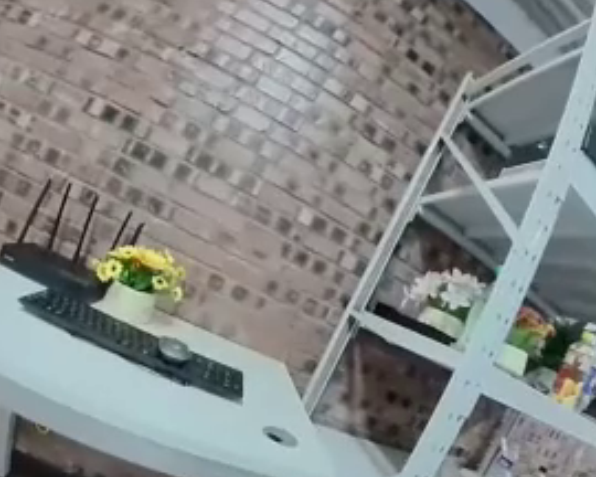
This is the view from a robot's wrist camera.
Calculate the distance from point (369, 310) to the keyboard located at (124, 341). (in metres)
0.758 m

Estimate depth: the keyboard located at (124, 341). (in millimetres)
559 mm

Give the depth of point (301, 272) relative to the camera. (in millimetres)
1047 mm

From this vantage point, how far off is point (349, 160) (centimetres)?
109.8 cm

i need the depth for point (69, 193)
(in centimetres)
93.4 cm

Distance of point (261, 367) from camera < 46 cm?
No

